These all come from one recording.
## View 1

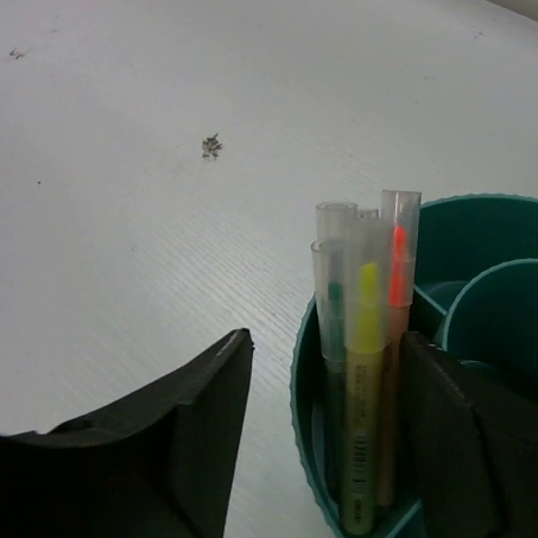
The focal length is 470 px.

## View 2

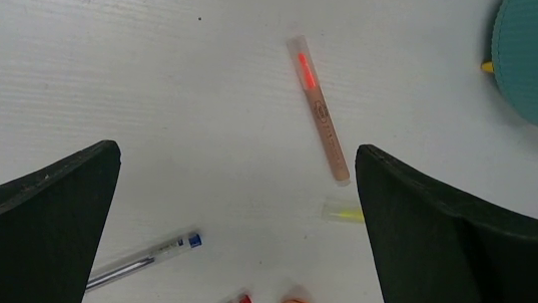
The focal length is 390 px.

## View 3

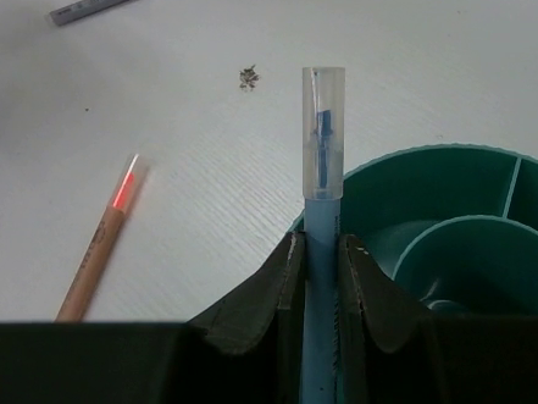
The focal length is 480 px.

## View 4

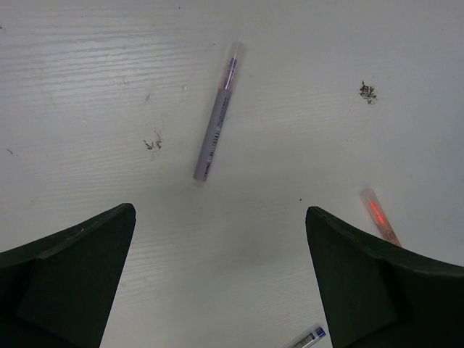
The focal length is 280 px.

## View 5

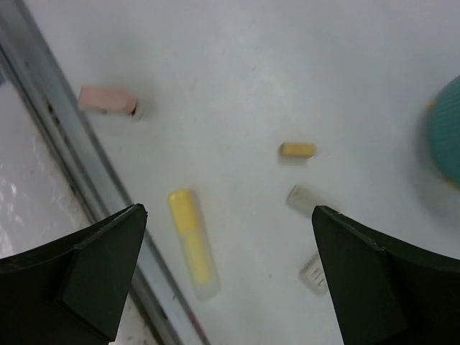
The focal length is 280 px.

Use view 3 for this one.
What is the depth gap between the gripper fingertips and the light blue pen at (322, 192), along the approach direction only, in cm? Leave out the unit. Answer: 0.6
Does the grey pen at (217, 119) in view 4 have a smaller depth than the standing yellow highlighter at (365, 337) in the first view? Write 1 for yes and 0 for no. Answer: 0
